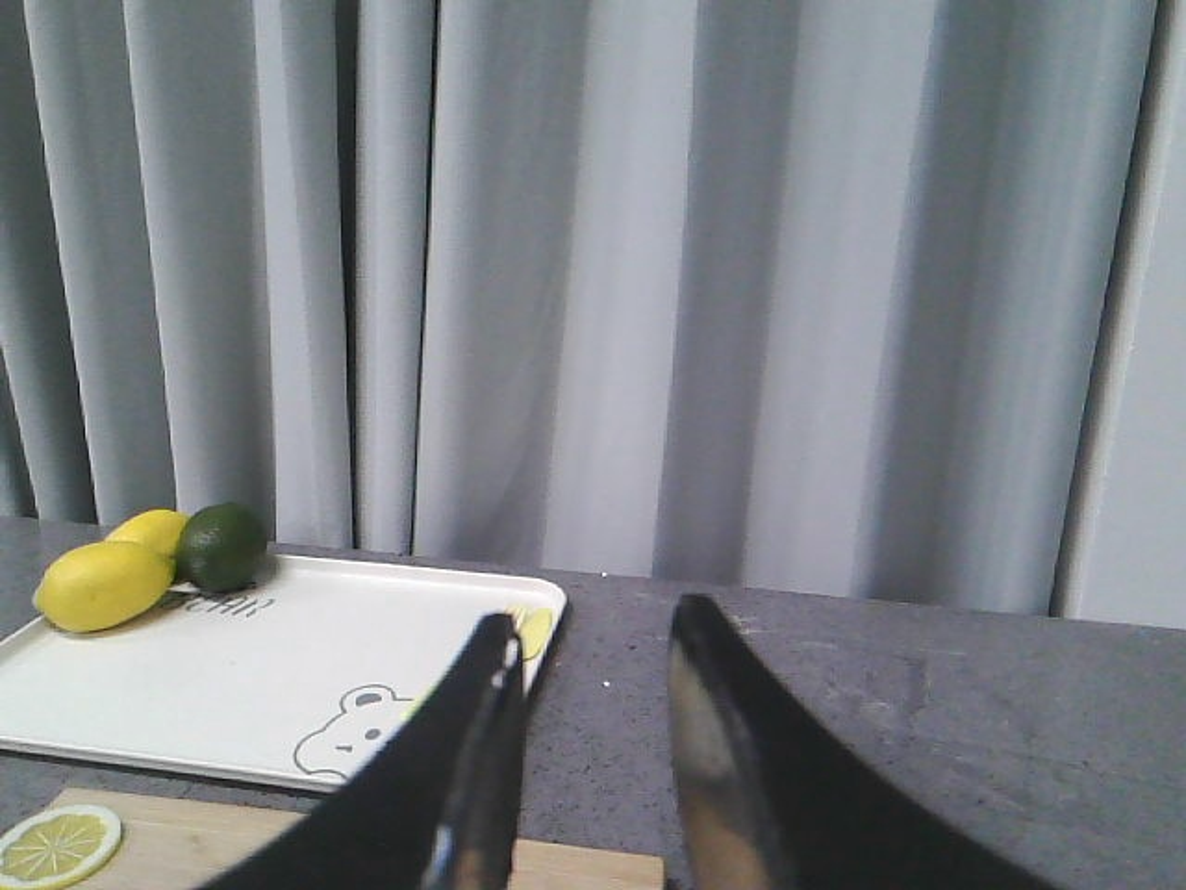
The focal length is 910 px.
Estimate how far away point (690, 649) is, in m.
0.098
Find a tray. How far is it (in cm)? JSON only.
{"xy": [278, 685], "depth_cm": 60.9}
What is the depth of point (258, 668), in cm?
62.8
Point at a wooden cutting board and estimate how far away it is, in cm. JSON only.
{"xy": [178, 842], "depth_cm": 45.9}
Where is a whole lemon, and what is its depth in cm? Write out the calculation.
Pixel: (97, 584)
Endpoints: (93, 543), (113, 626)
Apparent size = √((113 − 93)² + (626 − 543)²) = 85 px
True size ≈ 6.2 cm
Depth = focal length × true size ÷ apparent size = 910 × 6.2 ÷ 85 = 66.4 cm
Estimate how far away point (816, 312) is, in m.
0.733
